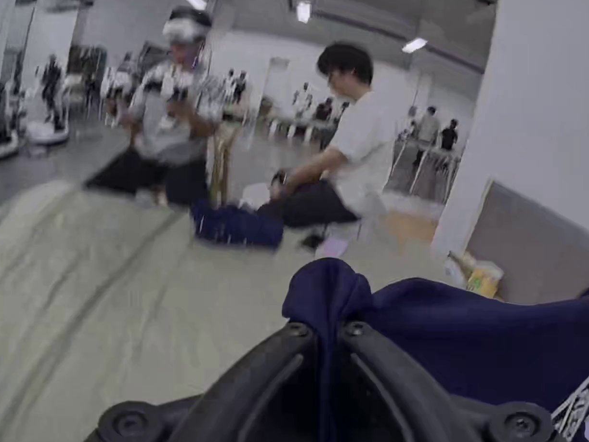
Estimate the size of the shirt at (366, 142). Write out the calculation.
True size ~ 46.2 cm
Edge pixels: (341, 201), (383, 103)
Apparent size = sqrt((383 - 341)**2 + (201 - 103)**2) = 107 px
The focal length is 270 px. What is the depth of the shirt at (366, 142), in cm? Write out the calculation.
Depth = focal length * true size / apparent size = 270 * 46.2 / 107 = 116.6 cm
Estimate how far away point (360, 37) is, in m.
7.645
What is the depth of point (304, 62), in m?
7.818
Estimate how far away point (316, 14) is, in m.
7.228
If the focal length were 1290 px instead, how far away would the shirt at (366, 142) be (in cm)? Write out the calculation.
Depth = focal length * true size / apparent size = 1290 * 46.2 / 107 = 557.0 cm
